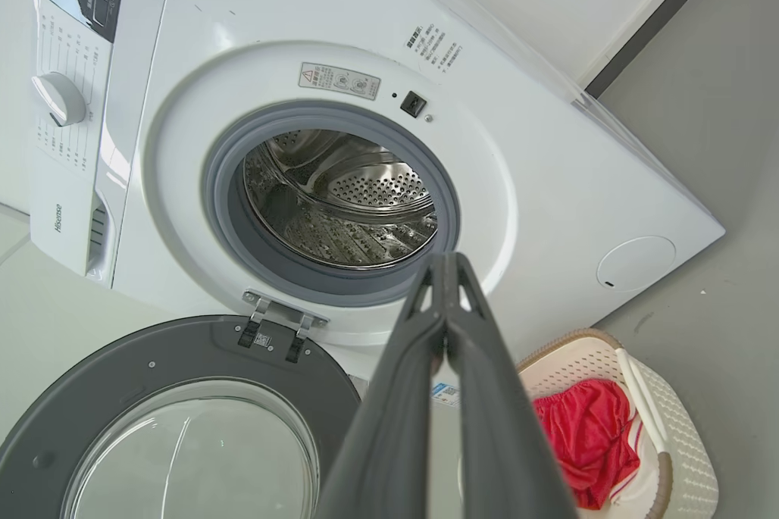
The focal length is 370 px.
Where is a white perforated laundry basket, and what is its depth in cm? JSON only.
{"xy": [672, 491], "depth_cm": 34.0}
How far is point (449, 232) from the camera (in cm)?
52.5
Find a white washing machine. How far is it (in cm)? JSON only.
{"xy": [369, 127], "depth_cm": 42.5}
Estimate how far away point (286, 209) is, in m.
0.830
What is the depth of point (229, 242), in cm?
53.5
